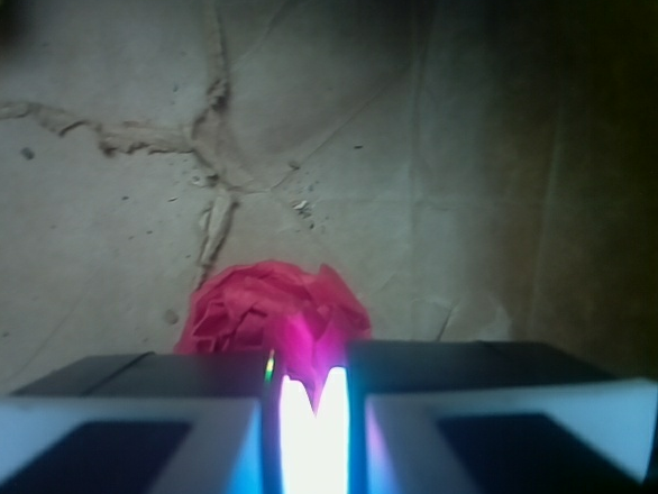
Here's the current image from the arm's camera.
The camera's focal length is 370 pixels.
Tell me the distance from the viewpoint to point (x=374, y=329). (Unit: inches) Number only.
4
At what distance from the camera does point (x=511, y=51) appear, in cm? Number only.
8
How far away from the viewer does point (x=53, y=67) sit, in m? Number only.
0.07
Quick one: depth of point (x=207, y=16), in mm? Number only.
81
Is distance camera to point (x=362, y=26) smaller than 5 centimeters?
no
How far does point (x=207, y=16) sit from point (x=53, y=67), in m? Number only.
0.04
